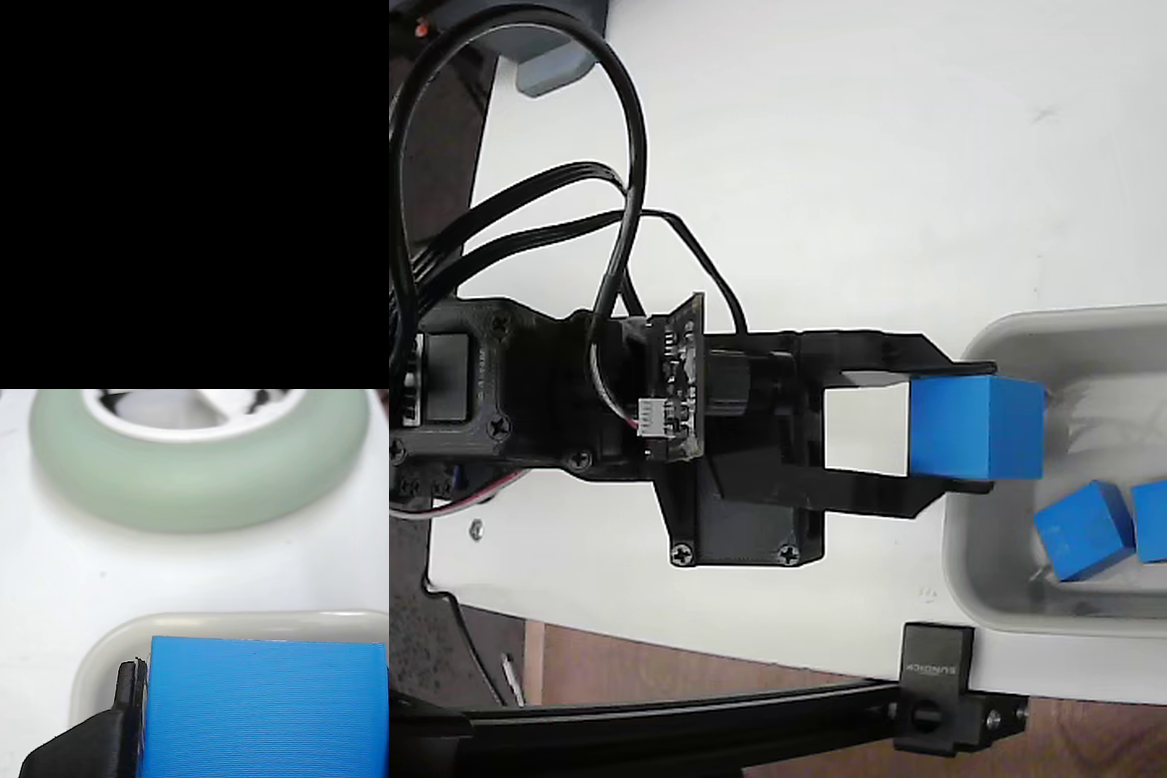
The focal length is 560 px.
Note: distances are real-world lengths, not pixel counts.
How far is the spot at pixel [170, 588] located from the spot at pixel [320, 417]? The distance is about 17.8 centimetres.
So is the spot at pixel [170, 588] further from the camera than 30 centimetres, would you say? (Y/N) Y
distance from camera to the spot at pixel [189, 487]? I'd estimate 40.0 centimetres.
